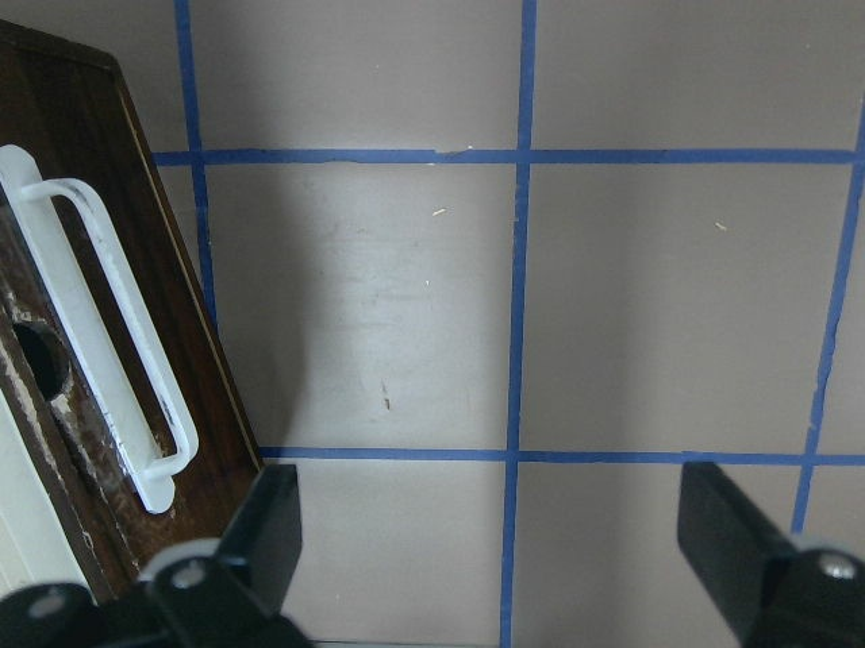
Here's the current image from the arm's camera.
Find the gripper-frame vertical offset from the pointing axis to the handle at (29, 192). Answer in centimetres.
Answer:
Go 6.9 cm up.
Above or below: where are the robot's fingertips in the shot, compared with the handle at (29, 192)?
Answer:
The robot's fingertips appear below the handle at (29, 192) in the shot.
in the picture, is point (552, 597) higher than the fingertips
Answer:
No.
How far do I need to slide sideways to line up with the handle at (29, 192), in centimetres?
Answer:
21.5 cm to the left, roughly.
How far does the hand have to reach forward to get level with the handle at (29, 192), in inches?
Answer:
About 6.2 in.
